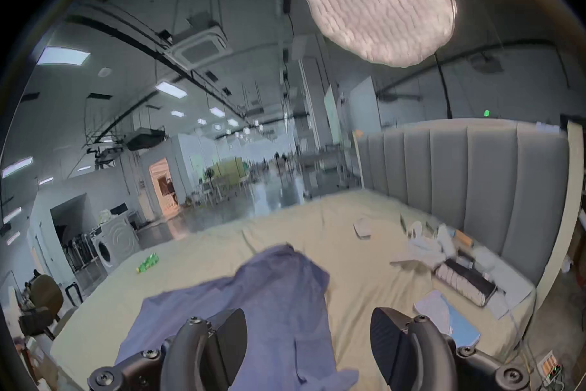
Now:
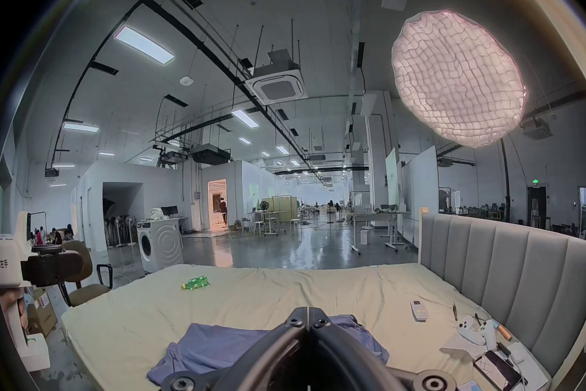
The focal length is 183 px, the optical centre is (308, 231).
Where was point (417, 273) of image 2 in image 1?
[360, 196]
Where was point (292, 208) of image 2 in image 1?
[238, 169]
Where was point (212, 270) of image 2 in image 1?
[162, 247]
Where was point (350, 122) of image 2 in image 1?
[284, 69]
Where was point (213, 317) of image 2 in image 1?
[163, 286]
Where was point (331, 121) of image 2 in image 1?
[264, 72]
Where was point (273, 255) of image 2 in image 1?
[230, 219]
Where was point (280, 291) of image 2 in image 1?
[223, 243]
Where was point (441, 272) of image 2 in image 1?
[385, 191]
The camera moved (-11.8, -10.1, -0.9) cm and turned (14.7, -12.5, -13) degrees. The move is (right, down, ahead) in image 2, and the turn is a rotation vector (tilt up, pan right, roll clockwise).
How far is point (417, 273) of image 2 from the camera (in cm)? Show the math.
Same point in image 1: (360, 196)
Lens distortion: too large to triangulate
Depth by eye ≈ 95.8 cm
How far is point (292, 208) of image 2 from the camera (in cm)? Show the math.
Same point in image 1: (238, 169)
Lens distortion: too large to triangulate
Depth by eye ≈ 692.1 cm
